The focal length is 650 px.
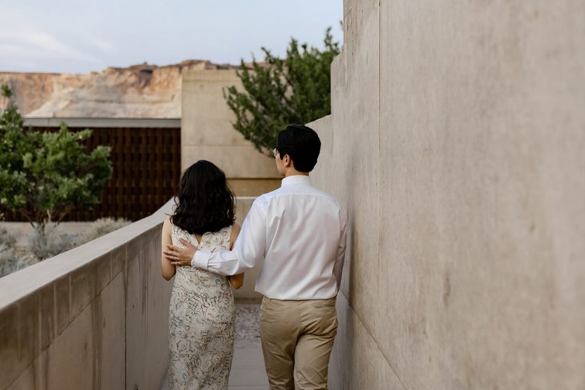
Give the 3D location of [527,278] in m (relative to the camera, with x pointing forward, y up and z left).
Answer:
(1.44, -0.18, -0.51)

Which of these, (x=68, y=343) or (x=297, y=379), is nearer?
(x=68, y=343)

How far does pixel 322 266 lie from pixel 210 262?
68cm

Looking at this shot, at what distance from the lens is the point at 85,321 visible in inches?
111

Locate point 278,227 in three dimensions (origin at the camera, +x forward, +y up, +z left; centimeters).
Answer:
(365, -18, 8)

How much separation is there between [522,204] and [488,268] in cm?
27

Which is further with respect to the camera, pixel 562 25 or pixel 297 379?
pixel 297 379

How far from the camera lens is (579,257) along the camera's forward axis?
3.97 feet

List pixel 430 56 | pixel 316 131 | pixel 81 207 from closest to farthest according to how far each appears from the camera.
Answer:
1. pixel 430 56
2. pixel 316 131
3. pixel 81 207

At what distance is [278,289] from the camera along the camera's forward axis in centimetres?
370

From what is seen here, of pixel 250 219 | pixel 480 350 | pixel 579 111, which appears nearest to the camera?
pixel 579 111

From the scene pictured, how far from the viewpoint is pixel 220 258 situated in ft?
12.6

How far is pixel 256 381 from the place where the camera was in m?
6.64

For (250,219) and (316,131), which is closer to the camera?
(250,219)

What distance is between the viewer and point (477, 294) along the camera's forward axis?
1.75m

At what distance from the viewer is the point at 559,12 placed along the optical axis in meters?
1.28

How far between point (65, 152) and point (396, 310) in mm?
13666

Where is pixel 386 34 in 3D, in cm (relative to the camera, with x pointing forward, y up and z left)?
(292, 72, -42)

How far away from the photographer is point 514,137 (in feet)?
4.93

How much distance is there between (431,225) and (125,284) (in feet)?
7.97

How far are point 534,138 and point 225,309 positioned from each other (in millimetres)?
2958

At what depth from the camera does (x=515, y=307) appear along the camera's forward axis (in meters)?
1.50

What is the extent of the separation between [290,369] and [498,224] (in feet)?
8.40
